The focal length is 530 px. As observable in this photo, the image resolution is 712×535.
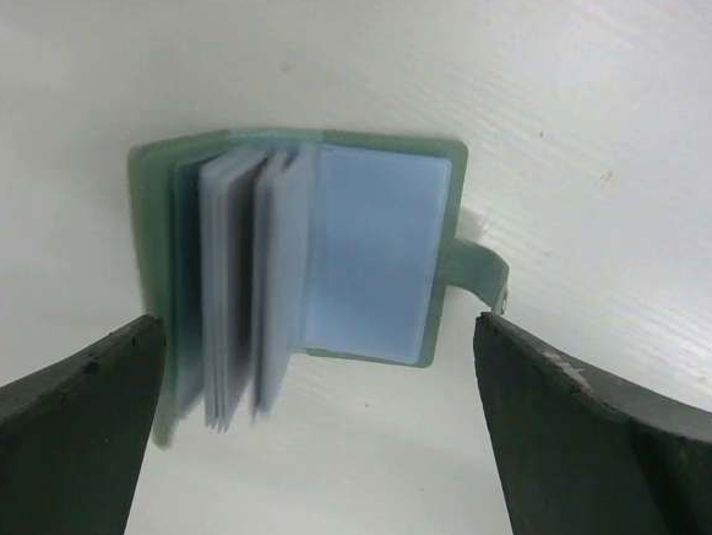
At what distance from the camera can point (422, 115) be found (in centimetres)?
20.9

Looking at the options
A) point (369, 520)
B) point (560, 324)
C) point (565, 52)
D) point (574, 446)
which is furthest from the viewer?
point (369, 520)

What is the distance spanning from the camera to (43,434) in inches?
3.20

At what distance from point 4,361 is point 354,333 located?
0.17 metres

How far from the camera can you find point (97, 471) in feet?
0.33

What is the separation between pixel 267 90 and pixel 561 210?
5.12 inches

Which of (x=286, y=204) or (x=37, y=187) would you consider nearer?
(x=286, y=204)

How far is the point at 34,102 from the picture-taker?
0.20m

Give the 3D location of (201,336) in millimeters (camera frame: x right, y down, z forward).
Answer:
(-52, 23, 177)

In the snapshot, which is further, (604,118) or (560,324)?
(560,324)

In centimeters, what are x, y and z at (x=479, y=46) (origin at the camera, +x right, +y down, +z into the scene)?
(4.6, -8.3, 20.0)

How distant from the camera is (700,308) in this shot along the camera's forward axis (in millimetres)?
245

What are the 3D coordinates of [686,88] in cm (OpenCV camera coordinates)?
(12.7, -6.9, 20.8)

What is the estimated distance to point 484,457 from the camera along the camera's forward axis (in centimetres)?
27.3

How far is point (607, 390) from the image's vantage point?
0.10 metres

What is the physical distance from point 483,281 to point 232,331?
115mm

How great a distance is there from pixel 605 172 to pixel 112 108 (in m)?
0.20

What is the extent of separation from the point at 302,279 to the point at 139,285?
0.07m

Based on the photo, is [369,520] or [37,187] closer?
[37,187]

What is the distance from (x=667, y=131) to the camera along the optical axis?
214mm

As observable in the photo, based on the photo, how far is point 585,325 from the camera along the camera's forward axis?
24.6 cm

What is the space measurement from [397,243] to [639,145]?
103 millimetres

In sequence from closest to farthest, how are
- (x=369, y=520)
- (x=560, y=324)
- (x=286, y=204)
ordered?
(x=286, y=204) < (x=560, y=324) < (x=369, y=520)
